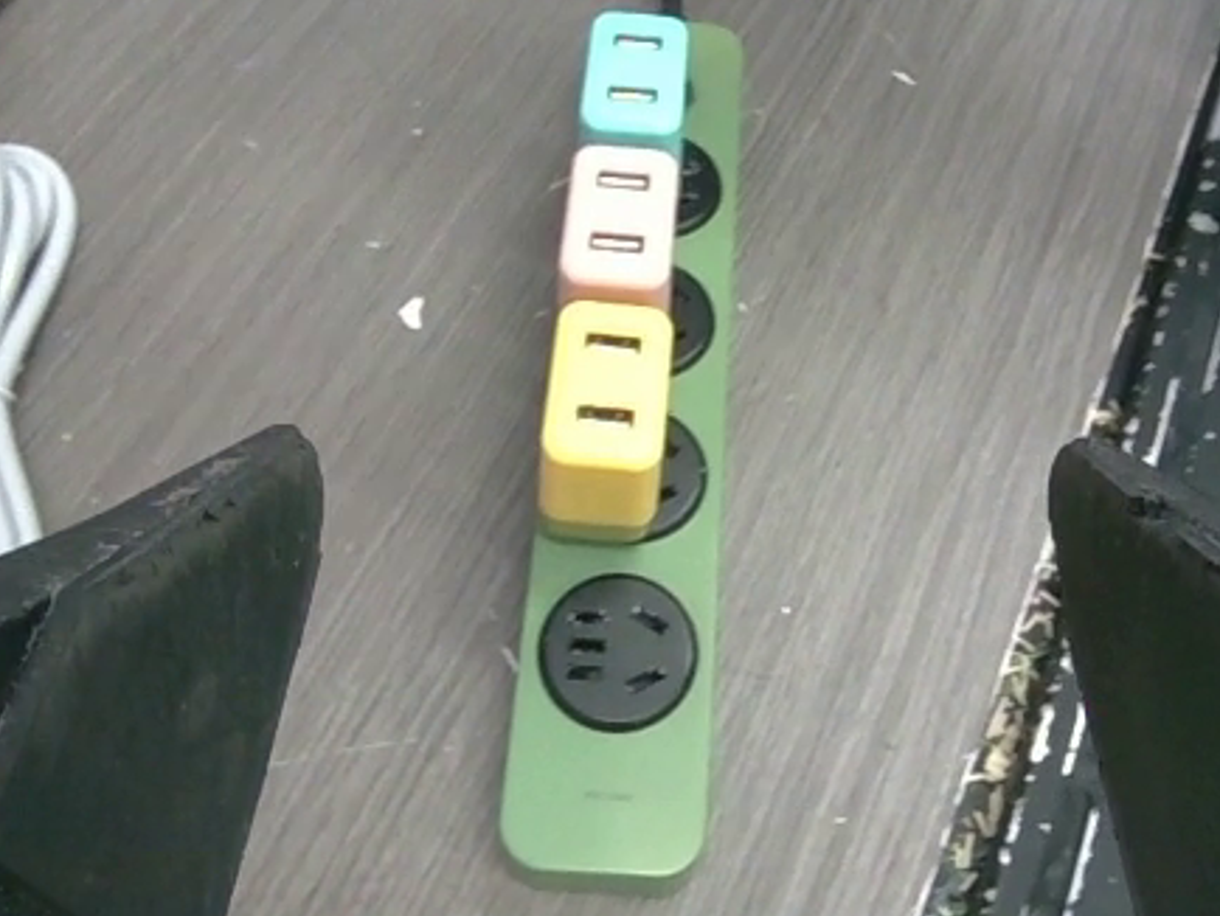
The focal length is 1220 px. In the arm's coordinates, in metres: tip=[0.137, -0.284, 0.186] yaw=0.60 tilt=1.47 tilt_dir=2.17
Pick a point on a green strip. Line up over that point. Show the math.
Green strip: pixel (608, 790)
Where the gripper would land: (641, 773)
Gap right in the image ≈ -0.007 m
Gap up in the image ≈ -0.004 m
Image right, in the arm's axes = (cos(yaw), sin(yaw)) = (cos(0.60), sin(0.60)) = (0.825, 0.565)
Image up, in the arm's axes = (-sin(yaw), cos(yaw)) = (-0.565, 0.825)
Move = gap right × image right + gap up × image up = -0.007 × (0.825, 0.565) + (-0.004) × (-0.565, 0.825) = (-0.004, -0.007) m
Goal = tip + move = (0.137, -0.284) + (-0.004, -0.007) = (0.133, -0.291) m
Distance to move = √((-0.004)² + (-0.007)²) = 0.008 m
Already lined up (within 0.02 m)? 0.008 < 0.02, so yes
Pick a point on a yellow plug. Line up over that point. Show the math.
Yellow plug: pixel (608, 383)
Where the gripper would land: (641, 773)
Gap right in the image ≈ -0.011 m
Gap up in the image ≈ 0.066 m
Image right, in the arm's axes = (cos(yaw), sin(yaw)) = (cos(0.60), sin(0.60)) = (0.825, 0.565)
Image up, in the arm's axes = (-sin(yaw), cos(yaw)) = (-0.565, 0.825)
Move = gap right × image right + gap up × image up = -0.011 × (0.825, 0.565) + 0.066 × (-0.565, 0.825) = (-0.046, 0.048) m
Goal = tip + move = (0.137, -0.284) + (-0.046, 0.048) = (0.091, -0.236) m
Distance to move = √((-0.046)² + 0.048²) = 0.066 m
Already lined up (within 0.02 m)? 0.066 ≥ 0.02, so no
